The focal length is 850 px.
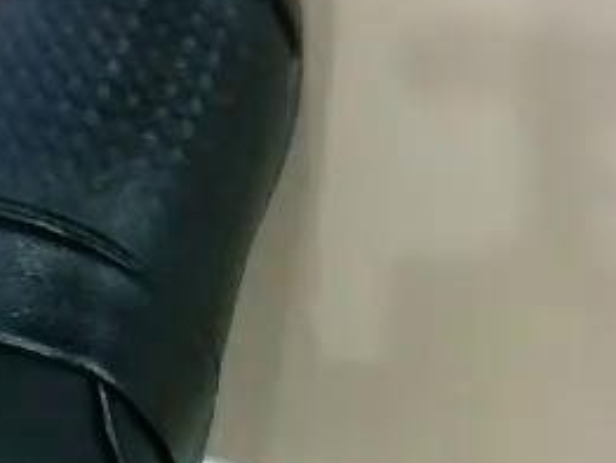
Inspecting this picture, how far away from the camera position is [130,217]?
0.462ft

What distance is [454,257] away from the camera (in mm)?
240

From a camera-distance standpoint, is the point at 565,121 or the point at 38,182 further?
the point at 565,121

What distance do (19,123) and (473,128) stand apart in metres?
0.133

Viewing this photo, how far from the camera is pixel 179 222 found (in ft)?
0.483

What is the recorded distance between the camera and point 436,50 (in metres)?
0.232

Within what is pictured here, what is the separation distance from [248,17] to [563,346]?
134mm

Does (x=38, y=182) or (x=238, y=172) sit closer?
(x=38, y=182)

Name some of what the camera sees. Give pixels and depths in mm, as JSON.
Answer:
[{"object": "glossy black shoe", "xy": [114, 142], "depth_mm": 143}]

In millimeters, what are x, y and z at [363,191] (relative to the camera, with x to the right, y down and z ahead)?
(16, -11, 240)

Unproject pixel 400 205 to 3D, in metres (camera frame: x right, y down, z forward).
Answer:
(0.026, -0.007, 0.240)

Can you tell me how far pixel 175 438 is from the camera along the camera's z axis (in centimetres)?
13.6

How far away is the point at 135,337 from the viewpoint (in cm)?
13.3

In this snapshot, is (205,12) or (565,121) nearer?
(205,12)

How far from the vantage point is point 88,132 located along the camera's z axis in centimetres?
14.2

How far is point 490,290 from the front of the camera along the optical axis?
24.1 cm

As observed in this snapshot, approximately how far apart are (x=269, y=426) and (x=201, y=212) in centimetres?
12.0

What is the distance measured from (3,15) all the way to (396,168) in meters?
0.118
